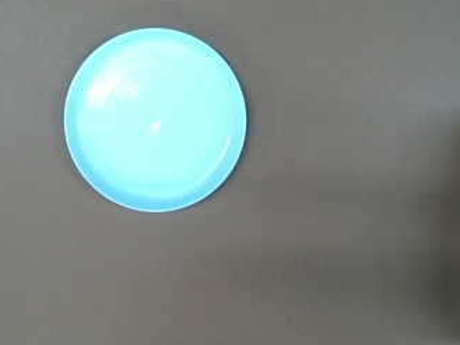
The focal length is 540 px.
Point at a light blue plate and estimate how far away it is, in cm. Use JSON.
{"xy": [153, 104], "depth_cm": 56.2}
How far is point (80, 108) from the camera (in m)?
0.559
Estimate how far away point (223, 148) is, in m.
0.567
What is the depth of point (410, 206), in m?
0.582
